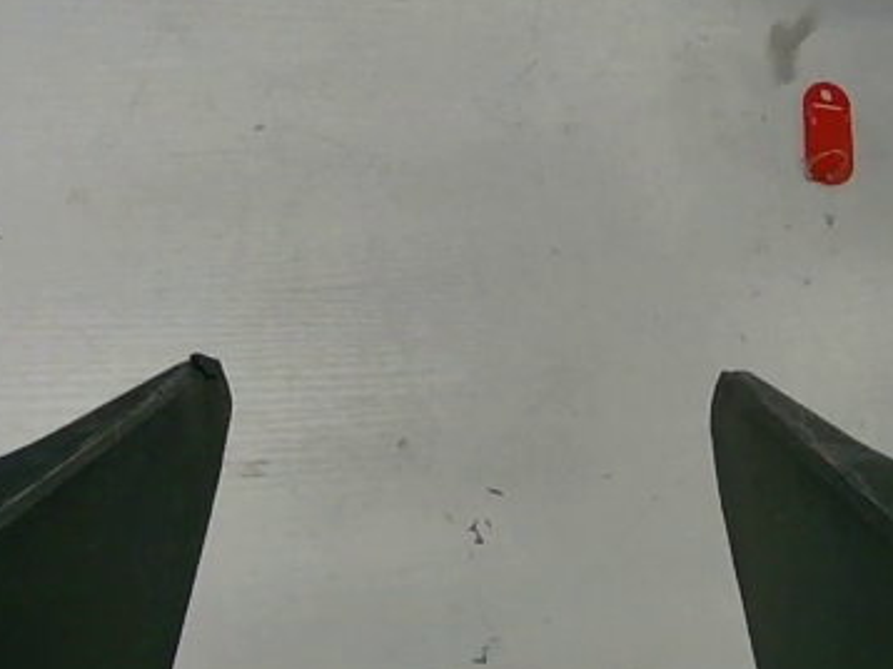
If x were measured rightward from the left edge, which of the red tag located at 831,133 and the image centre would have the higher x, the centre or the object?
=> the object
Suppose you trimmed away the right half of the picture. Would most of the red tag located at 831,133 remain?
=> no
